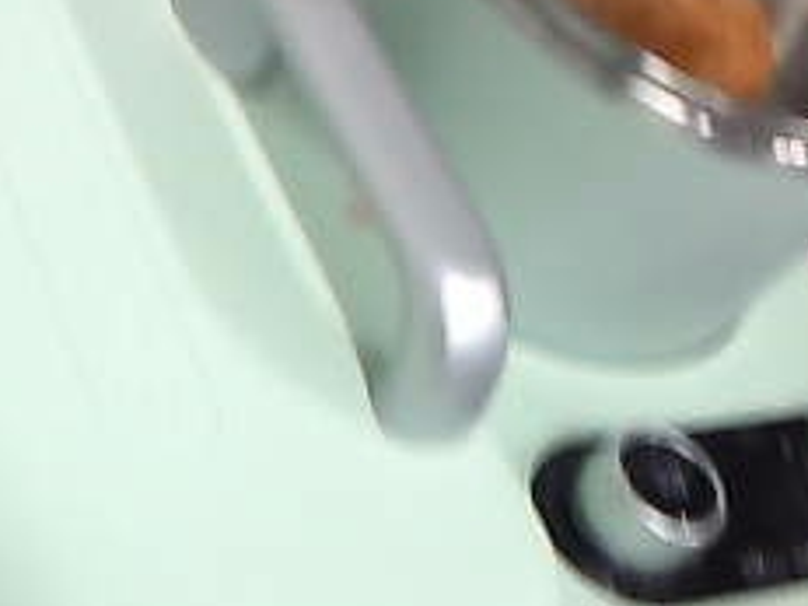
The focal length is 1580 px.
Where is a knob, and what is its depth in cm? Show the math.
Pixel: (652, 488)
Edge pixels: (596, 446), (702, 553)
Apparent size = √((702 - 596)² + (553 - 446)²) = 151 px
Physical size ≈ 3.4 cm
Distance = focal length · physical size / apparent size = 1580 · 3.4 / 151 = 35.6 cm
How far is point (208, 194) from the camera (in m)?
0.370
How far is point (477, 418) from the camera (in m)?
0.345
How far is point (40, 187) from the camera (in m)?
0.352
